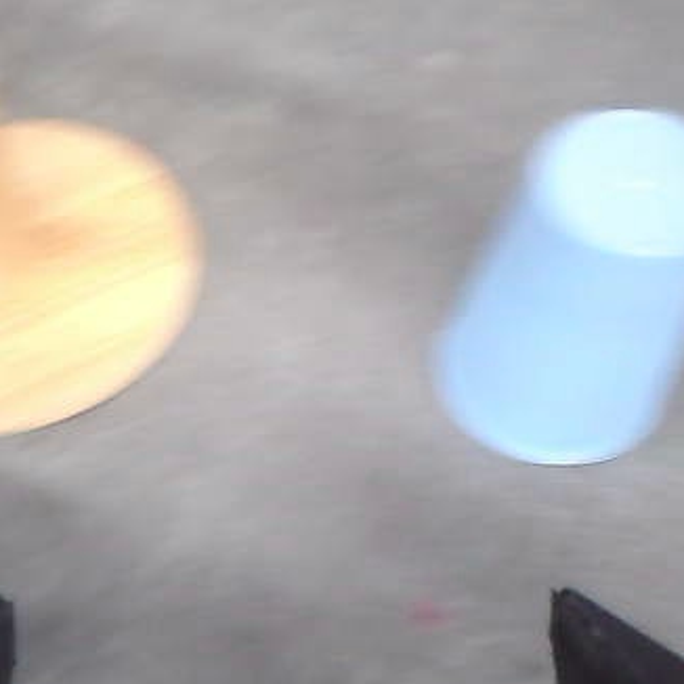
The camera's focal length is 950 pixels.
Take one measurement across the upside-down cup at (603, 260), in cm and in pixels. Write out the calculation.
Real size ~ 12.7 cm
Edge pixels: (511, 456), (673, 115)
Size in the image = sqrt((673 - 511)**2 + (456 - 115)**2) = 378 px
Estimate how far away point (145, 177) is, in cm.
40.5
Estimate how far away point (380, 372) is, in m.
0.371
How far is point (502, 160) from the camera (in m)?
0.424
